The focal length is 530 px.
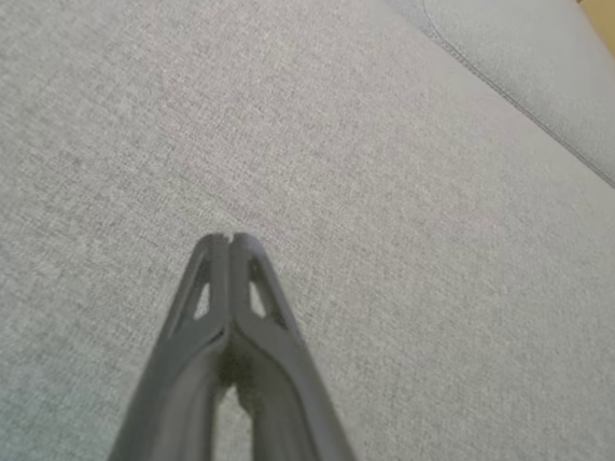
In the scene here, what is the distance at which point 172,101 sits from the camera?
7.33 inches

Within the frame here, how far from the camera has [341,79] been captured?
26.7cm

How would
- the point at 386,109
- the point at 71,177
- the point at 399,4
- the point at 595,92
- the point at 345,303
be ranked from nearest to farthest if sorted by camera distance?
the point at 71,177, the point at 345,303, the point at 386,109, the point at 399,4, the point at 595,92

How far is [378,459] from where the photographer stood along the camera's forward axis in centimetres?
17.0

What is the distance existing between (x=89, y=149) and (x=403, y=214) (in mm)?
136

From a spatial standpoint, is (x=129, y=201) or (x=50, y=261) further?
(x=129, y=201)

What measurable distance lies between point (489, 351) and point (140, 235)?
14.9 centimetres

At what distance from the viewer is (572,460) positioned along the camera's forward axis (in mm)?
225

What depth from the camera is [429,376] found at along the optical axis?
0.198 m

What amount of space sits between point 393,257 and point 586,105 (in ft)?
1.991

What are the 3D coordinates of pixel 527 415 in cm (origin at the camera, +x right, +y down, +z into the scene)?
(8.5, 7.2, 22.1)

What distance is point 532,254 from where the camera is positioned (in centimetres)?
28.8

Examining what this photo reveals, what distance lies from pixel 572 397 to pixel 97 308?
207 millimetres

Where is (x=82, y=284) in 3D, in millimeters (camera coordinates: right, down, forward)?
(-61, 15, 136)

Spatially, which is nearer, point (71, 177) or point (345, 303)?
point (71, 177)

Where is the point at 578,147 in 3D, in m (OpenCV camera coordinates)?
(0.320, -0.101, 0.671)

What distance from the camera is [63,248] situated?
0.137 meters

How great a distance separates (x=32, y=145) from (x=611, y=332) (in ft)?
0.952

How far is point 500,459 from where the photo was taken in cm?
20.2

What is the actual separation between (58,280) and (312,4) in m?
0.231

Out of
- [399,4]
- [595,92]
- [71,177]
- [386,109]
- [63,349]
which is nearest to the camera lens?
[63,349]

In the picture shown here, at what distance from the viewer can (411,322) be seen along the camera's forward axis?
20.6 centimetres

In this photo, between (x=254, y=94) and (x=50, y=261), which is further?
(x=254, y=94)
